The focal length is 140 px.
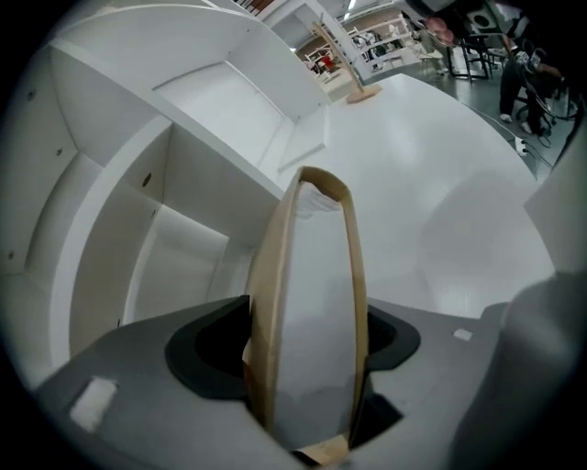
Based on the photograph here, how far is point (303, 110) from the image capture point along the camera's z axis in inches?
21.58

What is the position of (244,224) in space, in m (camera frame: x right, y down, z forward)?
(-0.084, -0.015, 0.222)

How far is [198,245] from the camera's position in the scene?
283mm

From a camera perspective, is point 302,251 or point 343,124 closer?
point 302,251

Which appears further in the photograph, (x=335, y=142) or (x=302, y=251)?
(x=335, y=142)

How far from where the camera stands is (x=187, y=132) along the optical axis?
0.08 metres

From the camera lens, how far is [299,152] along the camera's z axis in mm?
415

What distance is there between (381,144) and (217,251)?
449 millimetres

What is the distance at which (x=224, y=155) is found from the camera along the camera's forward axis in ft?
0.33

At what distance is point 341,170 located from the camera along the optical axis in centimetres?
28.4

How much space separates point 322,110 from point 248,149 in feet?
1.25

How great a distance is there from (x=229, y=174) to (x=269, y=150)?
43.8cm

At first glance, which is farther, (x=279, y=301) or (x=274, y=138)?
(x=274, y=138)

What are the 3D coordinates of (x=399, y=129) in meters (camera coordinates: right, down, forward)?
(0.229, -0.228, 0.218)

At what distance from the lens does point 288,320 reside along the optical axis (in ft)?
0.21

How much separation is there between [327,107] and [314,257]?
0.71m

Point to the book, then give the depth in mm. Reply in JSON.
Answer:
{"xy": [307, 303], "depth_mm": 71}

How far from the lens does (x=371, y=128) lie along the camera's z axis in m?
0.27
